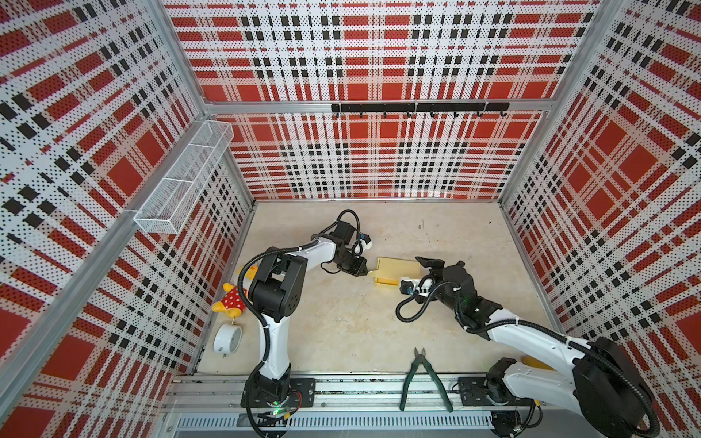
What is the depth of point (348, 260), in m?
0.864
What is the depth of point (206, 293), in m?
0.945
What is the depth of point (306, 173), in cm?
117.2
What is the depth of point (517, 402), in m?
0.727
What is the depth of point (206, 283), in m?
0.941
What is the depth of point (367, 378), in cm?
78.9
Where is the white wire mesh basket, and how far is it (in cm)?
(187, 176), 78.1 cm
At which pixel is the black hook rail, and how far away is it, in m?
(337, 109), 0.898 m
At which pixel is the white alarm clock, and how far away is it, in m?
(228, 338), 0.778 m
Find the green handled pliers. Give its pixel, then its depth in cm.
(420, 358), 80.3 cm
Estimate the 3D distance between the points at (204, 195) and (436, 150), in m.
0.890
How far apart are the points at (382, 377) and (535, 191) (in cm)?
89.5
